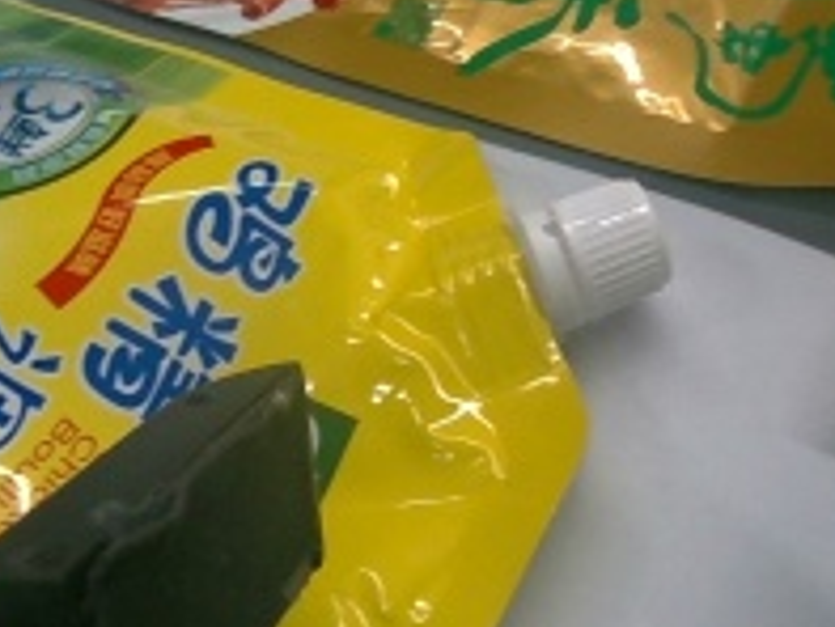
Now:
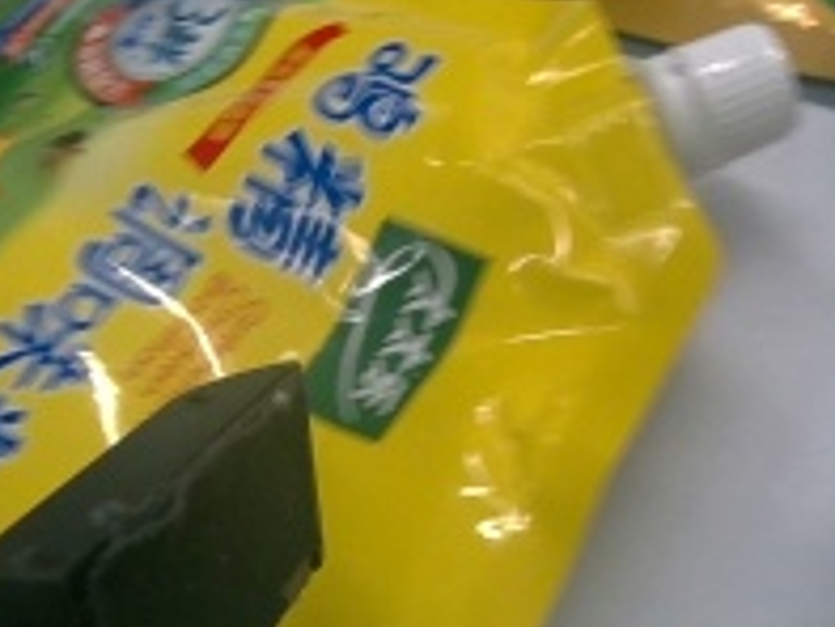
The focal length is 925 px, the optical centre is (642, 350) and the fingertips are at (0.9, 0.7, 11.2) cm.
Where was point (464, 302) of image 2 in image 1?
[332, 466]
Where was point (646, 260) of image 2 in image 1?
[519, 424]
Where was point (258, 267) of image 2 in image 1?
[113, 415]
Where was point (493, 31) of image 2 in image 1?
[368, 160]
